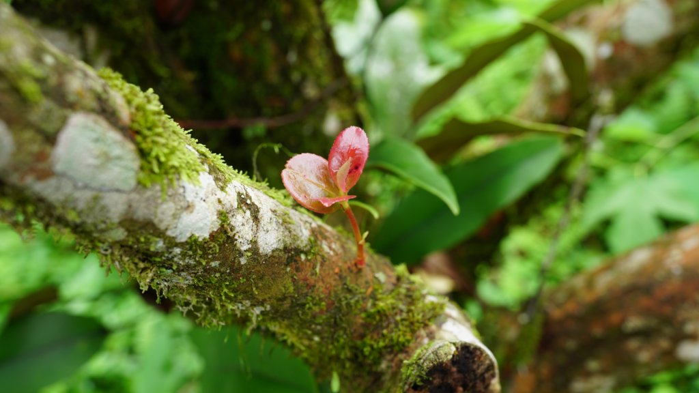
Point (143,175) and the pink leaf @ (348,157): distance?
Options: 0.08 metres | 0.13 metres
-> 0.08 metres
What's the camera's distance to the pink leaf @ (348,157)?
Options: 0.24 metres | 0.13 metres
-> 0.24 metres
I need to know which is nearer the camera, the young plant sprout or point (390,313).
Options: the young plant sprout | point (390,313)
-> the young plant sprout
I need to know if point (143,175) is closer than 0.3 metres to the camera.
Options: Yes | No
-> Yes
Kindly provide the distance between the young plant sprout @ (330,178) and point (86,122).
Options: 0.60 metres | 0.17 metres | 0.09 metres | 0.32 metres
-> 0.09 metres
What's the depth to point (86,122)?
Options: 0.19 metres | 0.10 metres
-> 0.19 metres
